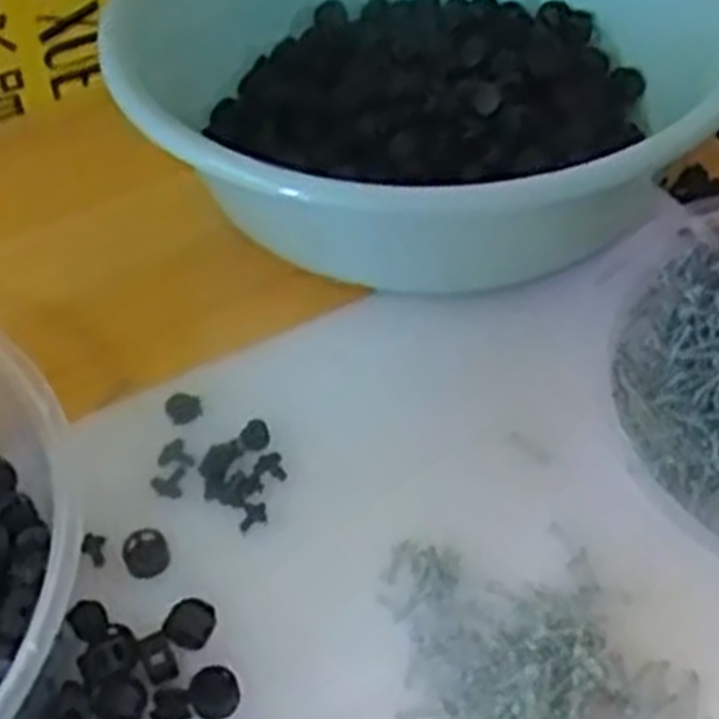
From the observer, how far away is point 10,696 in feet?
1.073

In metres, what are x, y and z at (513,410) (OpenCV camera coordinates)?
(0.068, 0.023, 0.499)

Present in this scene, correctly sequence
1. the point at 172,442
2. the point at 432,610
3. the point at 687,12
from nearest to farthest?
the point at 432,610
the point at 172,442
the point at 687,12

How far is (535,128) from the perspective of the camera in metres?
0.570

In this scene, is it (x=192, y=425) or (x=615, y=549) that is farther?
(x=192, y=425)

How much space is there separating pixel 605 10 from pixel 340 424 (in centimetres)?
30.4

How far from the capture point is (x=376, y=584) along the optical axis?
446mm

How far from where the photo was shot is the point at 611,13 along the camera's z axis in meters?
0.635

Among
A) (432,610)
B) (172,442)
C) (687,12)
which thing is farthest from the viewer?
(687,12)

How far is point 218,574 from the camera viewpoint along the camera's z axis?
1.479ft

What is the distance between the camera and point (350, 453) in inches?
19.12

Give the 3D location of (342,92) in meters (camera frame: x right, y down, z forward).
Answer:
(-0.009, -0.143, 0.610)

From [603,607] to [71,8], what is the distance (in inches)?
17.64

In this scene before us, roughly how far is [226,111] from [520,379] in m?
0.234

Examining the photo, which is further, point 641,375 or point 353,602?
point 641,375

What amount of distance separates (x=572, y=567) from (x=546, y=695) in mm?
61

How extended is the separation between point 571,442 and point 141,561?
186 mm

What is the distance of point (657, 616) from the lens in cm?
43.0

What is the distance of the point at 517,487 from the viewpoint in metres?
0.474

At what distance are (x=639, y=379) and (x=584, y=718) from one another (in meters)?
0.163

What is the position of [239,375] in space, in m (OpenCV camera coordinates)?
(-0.054, 0.007, 0.516)

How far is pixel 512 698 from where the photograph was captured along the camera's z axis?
0.402m
